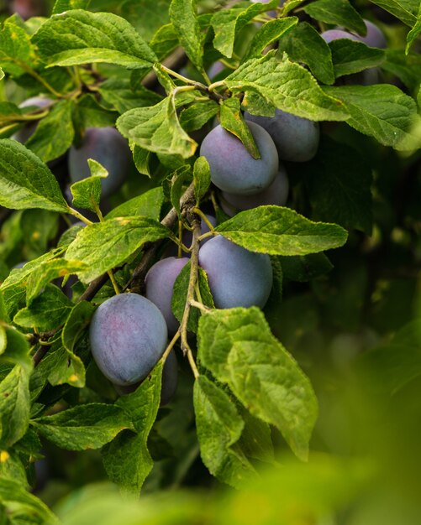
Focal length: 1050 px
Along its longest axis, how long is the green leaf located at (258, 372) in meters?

0.067 metres

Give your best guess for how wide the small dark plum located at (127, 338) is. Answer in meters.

0.035 metres

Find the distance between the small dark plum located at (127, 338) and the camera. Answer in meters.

0.480 metres

